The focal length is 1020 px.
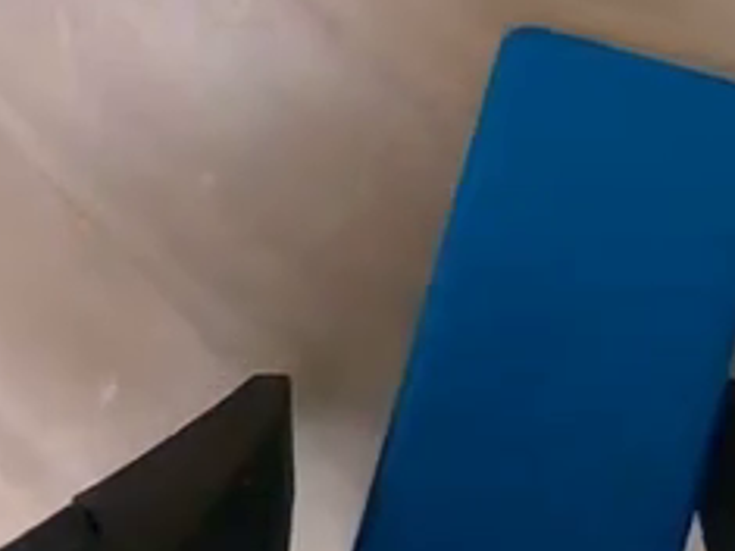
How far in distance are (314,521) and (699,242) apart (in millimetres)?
54

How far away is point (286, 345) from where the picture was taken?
0.11 m

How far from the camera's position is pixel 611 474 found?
0.09 meters

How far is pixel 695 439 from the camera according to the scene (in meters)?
0.09

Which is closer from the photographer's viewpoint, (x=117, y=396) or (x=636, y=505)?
(x=636, y=505)

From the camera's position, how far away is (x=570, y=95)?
9.0cm

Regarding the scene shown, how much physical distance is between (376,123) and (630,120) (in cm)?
2.6

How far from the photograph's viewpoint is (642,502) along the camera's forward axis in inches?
3.59

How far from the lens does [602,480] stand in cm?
9.1

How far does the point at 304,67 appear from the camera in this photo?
10.2 cm

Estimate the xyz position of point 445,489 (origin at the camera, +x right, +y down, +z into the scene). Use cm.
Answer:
(0.7, 2.0, 9.3)

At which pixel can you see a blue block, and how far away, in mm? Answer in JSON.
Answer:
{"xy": [567, 361], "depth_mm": 91}

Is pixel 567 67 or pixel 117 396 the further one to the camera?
pixel 117 396

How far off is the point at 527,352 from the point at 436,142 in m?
0.02

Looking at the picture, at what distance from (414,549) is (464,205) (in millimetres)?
32

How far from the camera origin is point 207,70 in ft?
0.34

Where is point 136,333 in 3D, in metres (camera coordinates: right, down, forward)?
(-0.025, 0.006, 0.113)
